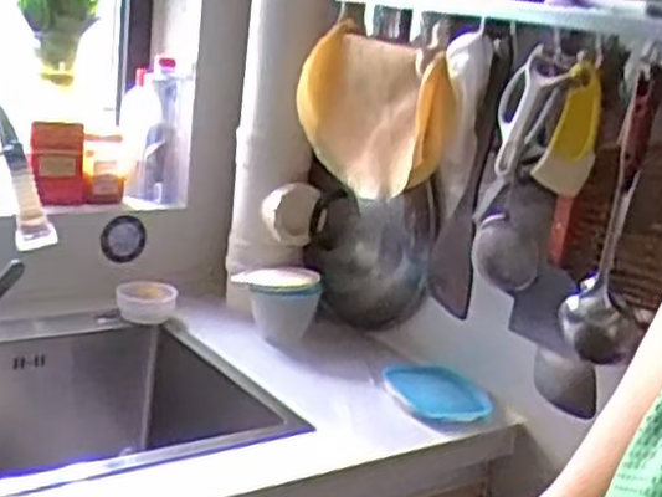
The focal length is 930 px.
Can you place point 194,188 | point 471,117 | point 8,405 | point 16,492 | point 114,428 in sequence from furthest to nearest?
point 194,188 → point 114,428 → point 8,405 → point 471,117 → point 16,492

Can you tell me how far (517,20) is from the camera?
1.05m

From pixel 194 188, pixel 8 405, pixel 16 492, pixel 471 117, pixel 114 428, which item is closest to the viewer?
pixel 16 492

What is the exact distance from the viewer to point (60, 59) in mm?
1401

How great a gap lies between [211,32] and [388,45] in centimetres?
34.3

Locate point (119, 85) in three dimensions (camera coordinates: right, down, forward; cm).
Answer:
(-36.0, -27.9, 158.2)

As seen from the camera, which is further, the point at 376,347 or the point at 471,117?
the point at 376,347

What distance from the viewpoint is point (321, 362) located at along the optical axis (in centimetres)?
142.5

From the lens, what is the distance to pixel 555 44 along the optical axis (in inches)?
39.44

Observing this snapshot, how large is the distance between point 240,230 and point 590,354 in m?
0.63

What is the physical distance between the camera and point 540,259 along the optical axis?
3.301ft

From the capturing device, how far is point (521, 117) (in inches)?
40.20

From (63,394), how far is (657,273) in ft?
2.74

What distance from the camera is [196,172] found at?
1.57 m

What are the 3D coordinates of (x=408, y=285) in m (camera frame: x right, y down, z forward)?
(0.116, 0.055, 1.401)

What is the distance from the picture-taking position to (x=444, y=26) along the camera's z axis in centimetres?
115.0

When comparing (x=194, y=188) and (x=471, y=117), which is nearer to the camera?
(x=471, y=117)

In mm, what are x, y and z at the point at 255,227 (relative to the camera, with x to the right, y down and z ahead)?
(-118, -32, 1446)

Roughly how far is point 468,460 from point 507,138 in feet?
1.36

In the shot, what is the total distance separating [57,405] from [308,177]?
1.654 ft

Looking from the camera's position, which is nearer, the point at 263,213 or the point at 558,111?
the point at 558,111

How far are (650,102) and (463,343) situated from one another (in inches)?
23.22

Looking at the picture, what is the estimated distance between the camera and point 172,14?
1.59m
